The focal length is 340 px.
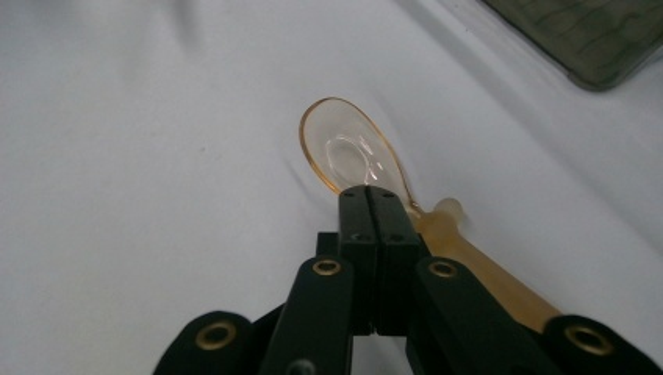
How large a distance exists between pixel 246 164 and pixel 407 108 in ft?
0.209

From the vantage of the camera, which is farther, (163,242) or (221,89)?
(221,89)

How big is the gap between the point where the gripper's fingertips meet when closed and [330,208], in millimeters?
9

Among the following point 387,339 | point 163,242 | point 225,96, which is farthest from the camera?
point 225,96

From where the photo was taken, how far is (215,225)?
0.376 ft

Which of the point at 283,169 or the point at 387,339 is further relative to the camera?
the point at 283,169

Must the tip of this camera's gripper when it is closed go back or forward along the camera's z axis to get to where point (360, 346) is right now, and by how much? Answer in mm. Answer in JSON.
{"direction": "back", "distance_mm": 19}

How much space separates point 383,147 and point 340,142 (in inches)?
0.63

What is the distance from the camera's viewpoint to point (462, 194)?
0.372 ft

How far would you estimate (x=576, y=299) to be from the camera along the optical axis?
9.8 cm

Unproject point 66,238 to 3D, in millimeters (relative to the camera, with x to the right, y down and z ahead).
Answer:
(-91, 18, 116)

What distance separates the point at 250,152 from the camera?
125mm

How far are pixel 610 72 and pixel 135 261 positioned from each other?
6.87 inches

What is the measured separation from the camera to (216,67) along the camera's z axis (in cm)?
14.3

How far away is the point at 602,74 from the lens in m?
0.119

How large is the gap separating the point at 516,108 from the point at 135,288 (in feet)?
0.479

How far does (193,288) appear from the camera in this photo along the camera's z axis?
107 millimetres

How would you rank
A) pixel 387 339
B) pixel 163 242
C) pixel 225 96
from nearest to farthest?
pixel 387 339 < pixel 163 242 < pixel 225 96

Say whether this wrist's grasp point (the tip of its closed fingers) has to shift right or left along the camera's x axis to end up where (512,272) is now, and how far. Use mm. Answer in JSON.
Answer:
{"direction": "right", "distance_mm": 46}

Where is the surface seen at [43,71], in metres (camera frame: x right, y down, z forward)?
(-0.127, -0.052, 0.149)

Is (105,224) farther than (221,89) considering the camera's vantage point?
No

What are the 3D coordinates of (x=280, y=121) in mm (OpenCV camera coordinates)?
(-19, -25, 130)

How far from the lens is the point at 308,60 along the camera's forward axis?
0.141 meters

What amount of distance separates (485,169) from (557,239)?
3.1 centimetres

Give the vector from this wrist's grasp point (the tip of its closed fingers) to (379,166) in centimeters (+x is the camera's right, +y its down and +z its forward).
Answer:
(0.7, -1.4, 0.0)

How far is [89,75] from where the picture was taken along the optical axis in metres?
0.146

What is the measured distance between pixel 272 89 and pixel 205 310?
0.279 feet
